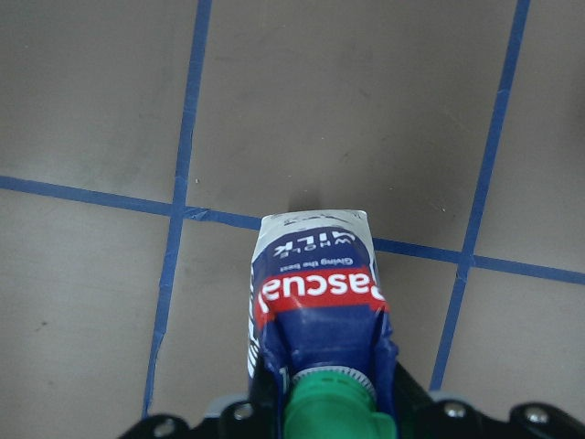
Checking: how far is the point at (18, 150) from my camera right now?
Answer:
31.6 centimetres
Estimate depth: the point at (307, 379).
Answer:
13.4 centimetres
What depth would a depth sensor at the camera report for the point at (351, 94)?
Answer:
32.0 centimetres
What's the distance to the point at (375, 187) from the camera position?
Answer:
33.1 centimetres
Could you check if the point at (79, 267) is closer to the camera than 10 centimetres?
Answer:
No
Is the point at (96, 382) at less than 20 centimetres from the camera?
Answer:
No
